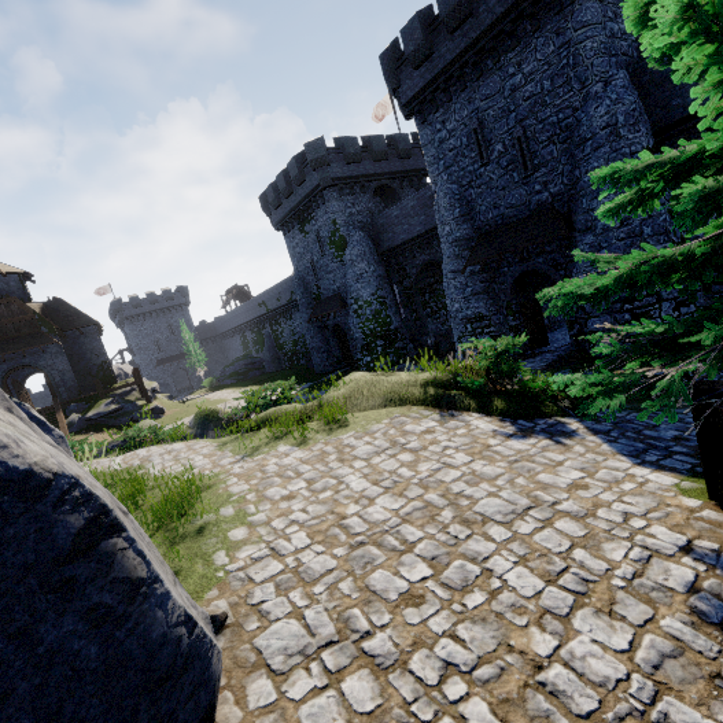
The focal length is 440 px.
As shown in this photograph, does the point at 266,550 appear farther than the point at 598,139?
No

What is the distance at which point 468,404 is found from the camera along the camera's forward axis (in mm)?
8813

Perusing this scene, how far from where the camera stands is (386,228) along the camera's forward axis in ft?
109

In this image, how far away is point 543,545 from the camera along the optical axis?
4.45m

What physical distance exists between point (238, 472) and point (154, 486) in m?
1.99

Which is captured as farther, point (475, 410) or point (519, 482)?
point (475, 410)

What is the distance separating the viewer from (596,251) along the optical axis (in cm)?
1745

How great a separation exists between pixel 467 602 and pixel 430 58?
24620 millimetres

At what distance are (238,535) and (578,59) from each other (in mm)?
20226

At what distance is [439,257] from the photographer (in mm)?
30240

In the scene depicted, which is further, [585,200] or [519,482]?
[585,200]

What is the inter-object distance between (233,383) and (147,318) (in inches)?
953

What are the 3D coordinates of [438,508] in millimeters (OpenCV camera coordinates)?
(969, 1844, 5408)

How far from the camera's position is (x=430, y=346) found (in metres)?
33.7

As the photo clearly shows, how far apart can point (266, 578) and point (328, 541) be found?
83cm

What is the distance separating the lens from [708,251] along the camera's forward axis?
184 inches

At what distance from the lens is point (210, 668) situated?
2.87m

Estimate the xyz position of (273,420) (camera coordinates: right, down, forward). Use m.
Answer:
(-2.14, 1.46, 10.79)

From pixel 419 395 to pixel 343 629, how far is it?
5.97 m

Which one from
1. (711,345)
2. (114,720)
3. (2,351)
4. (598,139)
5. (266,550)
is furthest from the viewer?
(2,351)

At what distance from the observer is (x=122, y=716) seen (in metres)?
2.00

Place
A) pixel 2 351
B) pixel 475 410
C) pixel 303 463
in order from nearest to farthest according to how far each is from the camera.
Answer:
1. pixel 303 463
2. pixel 475 410
3. pixel 2 351

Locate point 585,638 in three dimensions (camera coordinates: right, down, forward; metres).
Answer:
(1.80, 2.23, 3.40)
